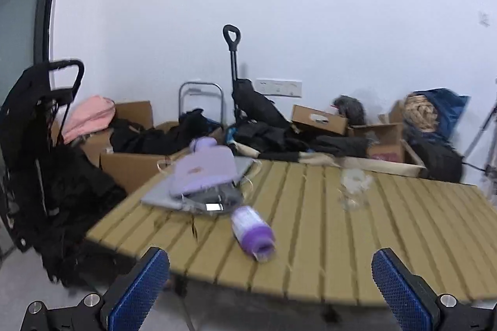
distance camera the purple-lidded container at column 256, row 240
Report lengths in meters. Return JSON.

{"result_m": 0.401}

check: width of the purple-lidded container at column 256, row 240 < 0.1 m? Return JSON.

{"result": true}

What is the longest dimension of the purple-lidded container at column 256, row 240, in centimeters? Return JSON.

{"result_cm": 11.2}

